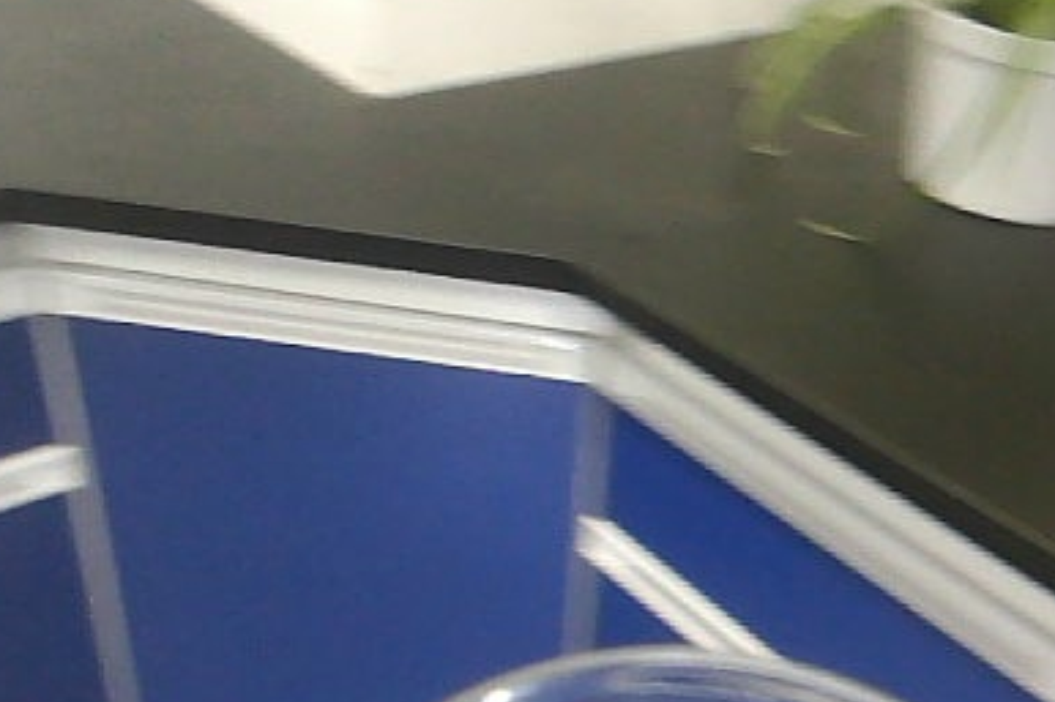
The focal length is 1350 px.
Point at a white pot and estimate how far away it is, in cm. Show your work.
Pixel: (1023, 127)
Endpoints: (1007, 220), (1038, 40)
Apparent size = sqrt((1038 - 1007)^2 + (220 - 40)^2) = 183 px
Actual size: about 12.4 cm
Depth = focal length * actual size / apparent size = 1350 * 12.4 / 183 = 91.5 cm
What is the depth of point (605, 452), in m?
0.96
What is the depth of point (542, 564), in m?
1.02
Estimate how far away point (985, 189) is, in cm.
97.7
